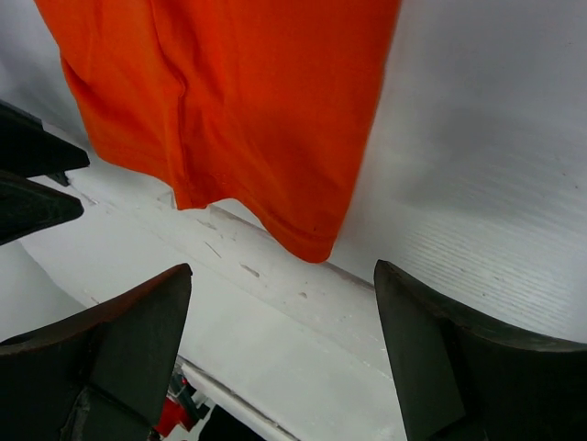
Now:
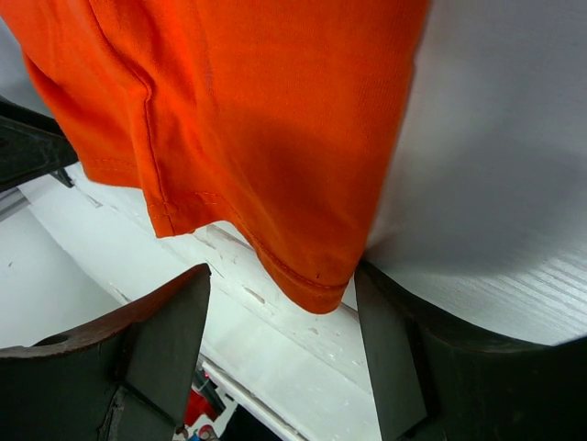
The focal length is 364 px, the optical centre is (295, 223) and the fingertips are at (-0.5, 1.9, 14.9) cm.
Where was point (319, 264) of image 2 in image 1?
[316, 219]
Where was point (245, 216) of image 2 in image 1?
[254, 188]
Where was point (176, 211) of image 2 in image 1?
[195, 188]
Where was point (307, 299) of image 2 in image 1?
[305, 251]
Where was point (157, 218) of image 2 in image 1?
[180, 193]
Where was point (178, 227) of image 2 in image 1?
[196, 201]
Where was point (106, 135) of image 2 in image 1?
[128, 128]
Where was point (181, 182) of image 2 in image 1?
[200, 164]
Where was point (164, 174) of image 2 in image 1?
[188, 156]
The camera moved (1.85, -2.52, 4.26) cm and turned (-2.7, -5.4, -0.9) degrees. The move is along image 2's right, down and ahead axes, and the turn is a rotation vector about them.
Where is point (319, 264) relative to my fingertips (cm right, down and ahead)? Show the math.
Match in image 1: (316, 219)
Lens distortion: small
Without the rotation = (316, 219) rotated by (2.7, 5.4, 0.9) degrees = (351, 202)
Disparity in y = 202 - 264 = -62 px
Pixels from centre = 202 - 223 = -21 px
Depth = (focal length * move down - pixels from centre * move ahead) / disparity = (364 * (-2.52) - (-21) * 4.26) / (-62) = (-917.28 - (-89.46)) / (-62) = -827.82 / (-62) = 13.4 cm
Right of the camera = (x - centre x) * depth / focal length = (319 - 295) * 13.4 / 364 = 0.9 cm
Down from the camera = (y - centre y) * depth / focal length = (264 - 223) * 13.4 / 364 = 1.5 cm
Offset = (right, down, depth) - fingertips = (0.9, 1.5, 13.4) - (-0.5, 1.9, 14.9) = (1.4, -0.4, -1.5) cm
Between the fingers? maybe
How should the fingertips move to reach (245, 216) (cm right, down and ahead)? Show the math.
Match in image 1: (254, 188)
Lens distortion: small
Without the rotation = (254, 188) rotated by (2.7, 5.4, 0.9) degrees = (289, 170)
Disparity in y = 170 - 216 = -46 px
Pixels from centre = 170 - 223 = -53 px
Depth = (focal length * move down - pixels from centre * move ahead) / disparity = (364 * (-2.52) - (-53) * 4.26) / (-46) = (-917.28 - (-225.78)) / (-46) = -691.5 / (-46) = 15.0 cm
Right of the camera = (x - centre x) * depth / focal length = (245 - 295) * 15.0 / 364 = -2.1 cm
Down from the camera = (y - centre y) * depth / focal length = (216 - 223) * 15.0 / 364 = -0.3 cm
Offset = (right, down, depth) - fingertips = (-2.1, -0.3, 15.0) - (-0.5, 1.9, 14.9) = (-1.6, -2.2, 0.1) cm
Between the fingers? no
